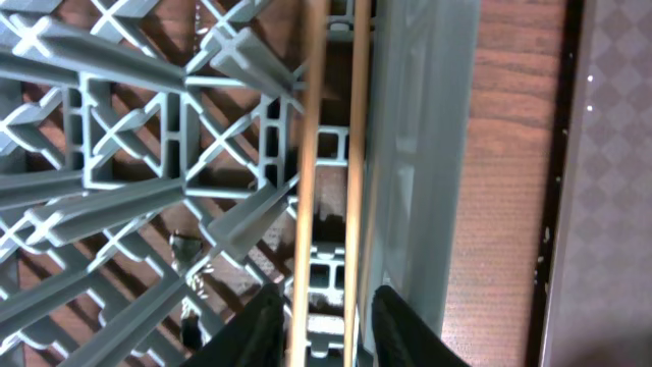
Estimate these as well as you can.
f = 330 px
(1) the depth at the thin stick @ (309, 146)? In metres, please. Tell me briefly.
Solution: Along the camera's viewing axis, the thin stick @ (309, 146) is 0.155 meters out.
(2) Does pointing the jaws straight at the thin stick @ (309, 146) require an upward or a downward shift in the gripper camera image? Tell me briefly.
Solution: In the gripper's camera frame, the direction toward the thin stick @ (309, 146) is up.
(3) Lateral offset, tool tip to the thin stick @ (309, 146)? In metres, please. Tell me briefly.
Solution: Measured left/right from the fingertips, the thin stick @ (309, 146) sits 0.008 meters left.
